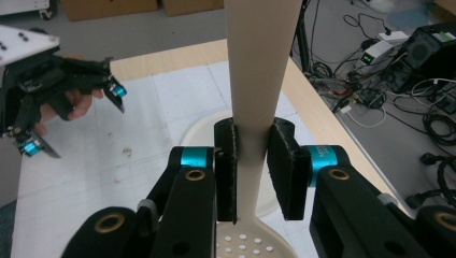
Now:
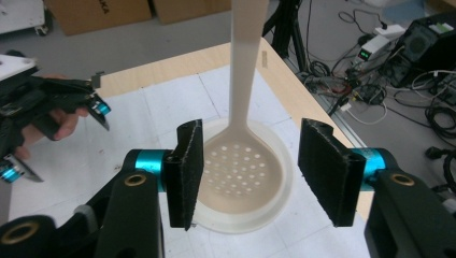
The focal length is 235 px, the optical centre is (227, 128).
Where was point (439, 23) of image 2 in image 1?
[442, 31]
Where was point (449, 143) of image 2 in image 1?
[444, 150]
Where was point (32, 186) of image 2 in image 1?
[43, 163]
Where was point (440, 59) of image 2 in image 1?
[441, 67]
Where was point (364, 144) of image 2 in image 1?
[361, 147]
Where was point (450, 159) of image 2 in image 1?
[444, 166]
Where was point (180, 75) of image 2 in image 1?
[189, 65]
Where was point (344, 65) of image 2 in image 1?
[346, 67]
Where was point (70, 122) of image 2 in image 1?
[84, 102]
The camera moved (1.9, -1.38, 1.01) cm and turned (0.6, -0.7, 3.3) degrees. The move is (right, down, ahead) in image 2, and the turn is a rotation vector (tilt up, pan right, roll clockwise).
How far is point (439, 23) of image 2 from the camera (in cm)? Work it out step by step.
Same point in image 1: (442, 31)
Lens distortion: small
With the camera's turn undone = (442, 31) rotated by (-0.6, 0.7, -3.3) degrees = (440, 20)
Parallax in y = 20 − 23 = -3 px, too small to triangulate
Estimated depth ≈ 116.1 cm
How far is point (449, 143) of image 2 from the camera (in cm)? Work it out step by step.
Same point in image 1: (444, 150)
Lens distortion: small
With the camera's turn undone = (444, 150) rotated by (-0.6, 0.7, -3.3) degrees = (451, 140)
Parallax in y = 140 − 143 = -3 px, too small to triangulate
Estimated depth ≈ 119.4 cm
